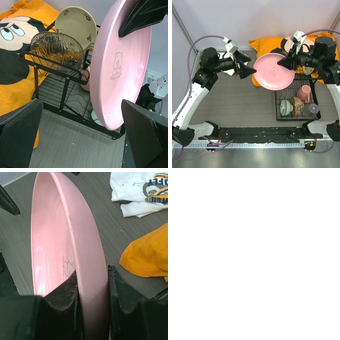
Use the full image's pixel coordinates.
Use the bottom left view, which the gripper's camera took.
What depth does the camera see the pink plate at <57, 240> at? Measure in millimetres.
About 228 mm from the camera.
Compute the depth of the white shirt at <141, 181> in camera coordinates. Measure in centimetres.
Close to 64.5 cm.
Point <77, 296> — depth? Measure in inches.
Close to 3.4 in.
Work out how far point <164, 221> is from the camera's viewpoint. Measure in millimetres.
Around 613 mm.
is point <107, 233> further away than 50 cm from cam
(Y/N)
Y
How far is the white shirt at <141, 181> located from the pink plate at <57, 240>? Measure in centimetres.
53.4 cm
